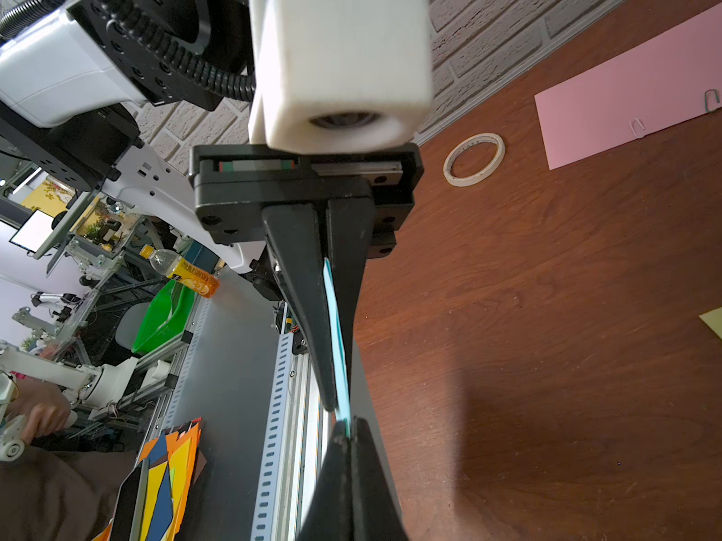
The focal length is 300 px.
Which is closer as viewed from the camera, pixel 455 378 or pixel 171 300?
pixel 455 378

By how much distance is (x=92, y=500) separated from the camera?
0.634m

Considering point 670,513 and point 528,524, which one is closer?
point 670,513

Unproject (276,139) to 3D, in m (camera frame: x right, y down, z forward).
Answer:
(-0.021, -0.030, 0.073)

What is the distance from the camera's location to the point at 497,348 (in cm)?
32.1

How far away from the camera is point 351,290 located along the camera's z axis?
136 mm

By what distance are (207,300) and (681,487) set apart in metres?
0.909

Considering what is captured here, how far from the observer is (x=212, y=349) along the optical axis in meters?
0.697

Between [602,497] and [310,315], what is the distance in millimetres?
259

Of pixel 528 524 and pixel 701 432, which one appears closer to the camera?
pixel 701 432

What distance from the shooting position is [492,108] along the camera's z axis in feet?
1.637

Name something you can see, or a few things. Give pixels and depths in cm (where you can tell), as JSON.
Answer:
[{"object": "pale paperclip", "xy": [637, 127], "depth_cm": 33.9}, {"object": "grey-green paperclip", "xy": [712, 100], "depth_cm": 30.6}, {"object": "tape ring", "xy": [473, 159]}]

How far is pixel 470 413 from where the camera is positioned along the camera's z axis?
30.7cm

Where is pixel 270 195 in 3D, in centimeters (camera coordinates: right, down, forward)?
(-4.2, -3.2, 13.8)

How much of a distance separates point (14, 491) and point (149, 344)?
0.539 meters

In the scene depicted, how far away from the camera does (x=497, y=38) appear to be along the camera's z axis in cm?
53.7

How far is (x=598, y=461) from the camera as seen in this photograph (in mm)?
238

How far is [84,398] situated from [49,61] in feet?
2.897
